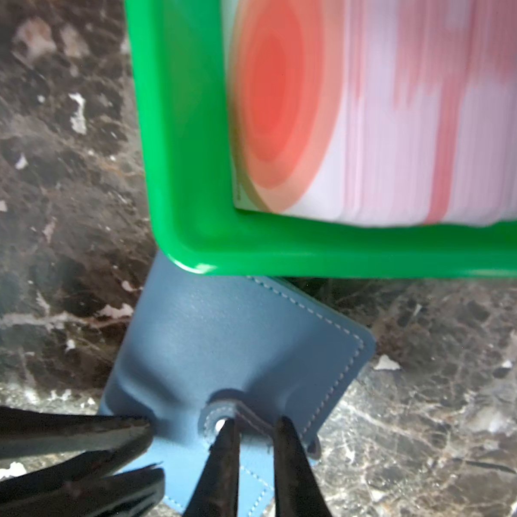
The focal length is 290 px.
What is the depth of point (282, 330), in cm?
9.2
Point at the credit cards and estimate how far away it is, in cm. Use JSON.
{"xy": [426, 111], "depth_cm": 4.6}
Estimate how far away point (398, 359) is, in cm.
10.6
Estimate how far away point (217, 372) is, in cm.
9.8
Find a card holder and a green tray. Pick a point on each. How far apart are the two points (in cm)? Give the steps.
Card holder: pixel (233, 340), depth ≈ 9.5 cm
Green tray: pixel (184, 135), depth ≈ 6.7 cm
Gap in the image plane ≈ 5.2 cm
Depth gap = 9.5 - 6.7 = 2.8 cm
Total distance = √(gap in the image plane² + depth gap²) = √(5.2² + 2.8²) = 5.9 cm
